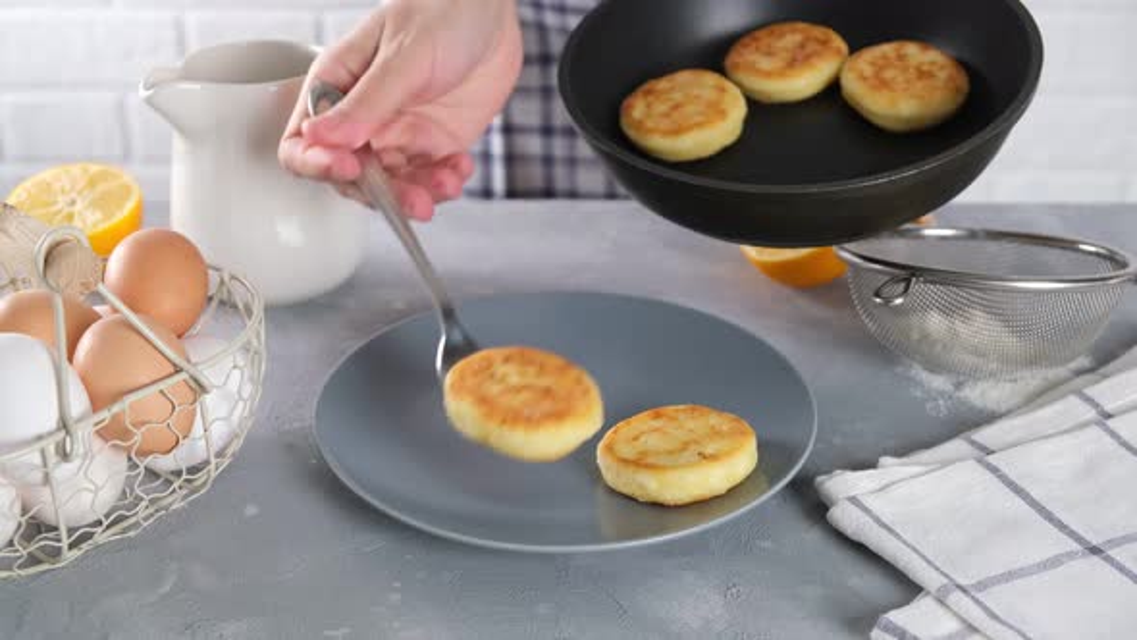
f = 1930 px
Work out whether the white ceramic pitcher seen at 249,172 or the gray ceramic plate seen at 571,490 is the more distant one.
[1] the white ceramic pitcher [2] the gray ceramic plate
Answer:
1
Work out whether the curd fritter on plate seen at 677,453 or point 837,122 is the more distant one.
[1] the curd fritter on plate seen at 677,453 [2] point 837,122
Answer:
2
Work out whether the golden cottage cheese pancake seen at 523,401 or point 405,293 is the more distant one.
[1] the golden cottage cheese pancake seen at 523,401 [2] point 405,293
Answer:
2
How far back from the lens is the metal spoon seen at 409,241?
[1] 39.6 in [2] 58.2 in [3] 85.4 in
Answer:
1
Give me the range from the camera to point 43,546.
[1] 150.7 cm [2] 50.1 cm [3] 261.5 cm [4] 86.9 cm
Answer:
4
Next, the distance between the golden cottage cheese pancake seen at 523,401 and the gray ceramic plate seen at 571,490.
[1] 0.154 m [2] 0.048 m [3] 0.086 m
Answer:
2
